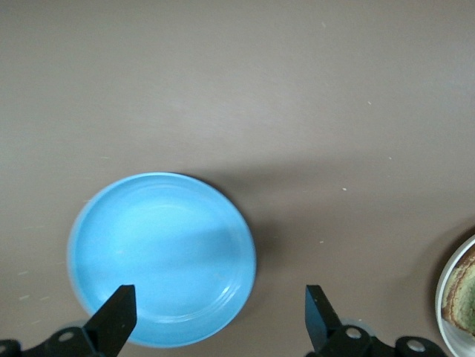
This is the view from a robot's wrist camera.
Depth-wise, along the approach, the blue plate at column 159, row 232 lies in front of the fingers by 0.156 metres.
To line the gripper up with the bread in its own frame, it must move 0.070 metres down.
The TCP must translate sideways to align with the blue plate, by 0.080 metres to the left.
Relative to the end effector, the bread falls on the right.
In camera coordinates, the bread has a depth of 0.310 metres.
